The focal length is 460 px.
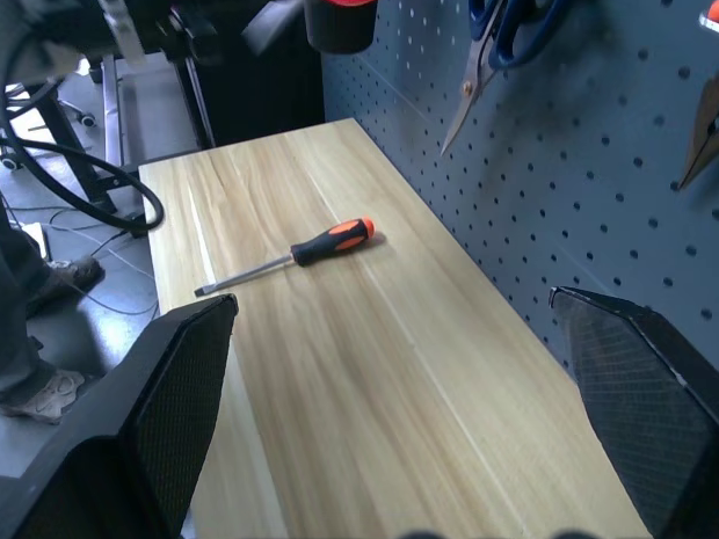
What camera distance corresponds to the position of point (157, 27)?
0.778ft

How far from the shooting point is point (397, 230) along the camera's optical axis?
477 millimetres

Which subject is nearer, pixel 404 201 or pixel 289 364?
pixel 289 364

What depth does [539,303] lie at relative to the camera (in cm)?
36.6

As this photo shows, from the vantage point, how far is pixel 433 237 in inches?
18.41

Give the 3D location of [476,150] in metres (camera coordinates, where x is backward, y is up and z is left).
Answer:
(-0.388, 0.101, -0.099)

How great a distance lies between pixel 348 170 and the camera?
21.85 inches

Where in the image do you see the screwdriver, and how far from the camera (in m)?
[303,254], 0.442 m

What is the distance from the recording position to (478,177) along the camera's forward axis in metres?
0.40

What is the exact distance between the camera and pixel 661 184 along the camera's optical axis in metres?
0.24

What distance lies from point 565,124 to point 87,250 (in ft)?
5.02

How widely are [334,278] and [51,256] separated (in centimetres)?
138.1

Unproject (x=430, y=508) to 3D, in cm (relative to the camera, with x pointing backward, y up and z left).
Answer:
(-29.7, -15.6, -4.7)

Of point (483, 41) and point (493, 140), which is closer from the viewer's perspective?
point (483, 41)

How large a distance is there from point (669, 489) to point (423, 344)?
1.034 ft

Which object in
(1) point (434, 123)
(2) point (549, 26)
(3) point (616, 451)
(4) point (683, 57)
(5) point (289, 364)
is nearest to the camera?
(3) point (616, 451)

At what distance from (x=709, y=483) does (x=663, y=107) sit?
0.22 metres

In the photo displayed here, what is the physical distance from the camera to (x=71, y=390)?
1.05 meters
